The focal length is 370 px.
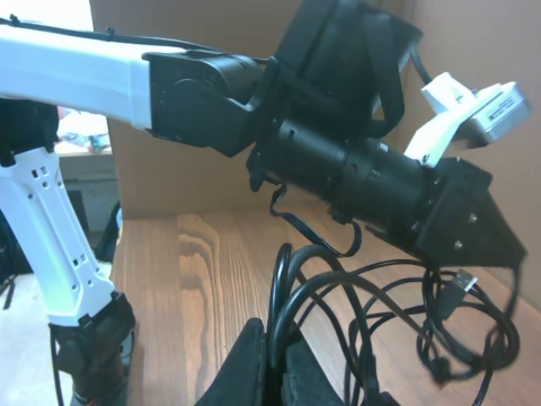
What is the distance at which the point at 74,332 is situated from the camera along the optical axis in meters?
0.405

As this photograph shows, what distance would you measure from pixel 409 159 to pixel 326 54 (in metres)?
0.093

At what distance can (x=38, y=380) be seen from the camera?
1469 mm

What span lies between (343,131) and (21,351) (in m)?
1.905

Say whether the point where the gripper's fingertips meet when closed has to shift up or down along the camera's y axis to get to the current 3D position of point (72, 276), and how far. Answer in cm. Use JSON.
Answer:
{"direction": "down", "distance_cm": 4.7}

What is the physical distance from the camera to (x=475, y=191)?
9.10 inches

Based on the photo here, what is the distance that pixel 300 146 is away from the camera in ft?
0.767

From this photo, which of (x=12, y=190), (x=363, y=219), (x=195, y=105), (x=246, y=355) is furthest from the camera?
(x=12, y=190)

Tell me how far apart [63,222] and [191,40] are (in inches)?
24.23

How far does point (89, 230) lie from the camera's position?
2386 millimetres

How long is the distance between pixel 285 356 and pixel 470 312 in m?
0.737

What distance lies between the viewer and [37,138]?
0.367 meters

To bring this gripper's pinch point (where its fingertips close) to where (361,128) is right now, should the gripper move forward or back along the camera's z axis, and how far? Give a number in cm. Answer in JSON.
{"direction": "forward", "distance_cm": 13.9}

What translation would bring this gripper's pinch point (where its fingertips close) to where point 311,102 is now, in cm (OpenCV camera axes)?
(2.5, -9.7, 13.0)

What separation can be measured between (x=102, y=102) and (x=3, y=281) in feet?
7.337

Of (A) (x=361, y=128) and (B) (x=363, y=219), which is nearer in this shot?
(A) (x=361, y=128)

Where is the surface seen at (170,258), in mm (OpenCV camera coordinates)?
(-224, 125, 824)

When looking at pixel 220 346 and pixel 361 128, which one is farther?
pixel 220 346

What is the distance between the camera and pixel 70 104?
276 millimetres

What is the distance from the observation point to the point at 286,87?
228 mm

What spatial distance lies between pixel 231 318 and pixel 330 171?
48.9cm

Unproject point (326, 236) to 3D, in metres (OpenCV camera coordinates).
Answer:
(0.142, 0.084, 0.927)

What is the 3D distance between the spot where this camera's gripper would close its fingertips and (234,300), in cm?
62.8

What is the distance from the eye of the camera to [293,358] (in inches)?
2.77

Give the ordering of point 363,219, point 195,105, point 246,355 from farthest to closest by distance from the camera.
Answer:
point 363,219, point 195,105, point 246,355

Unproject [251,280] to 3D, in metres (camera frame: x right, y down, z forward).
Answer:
(-0.038, 0.160, 0.760)

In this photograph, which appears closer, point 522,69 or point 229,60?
point 229,60
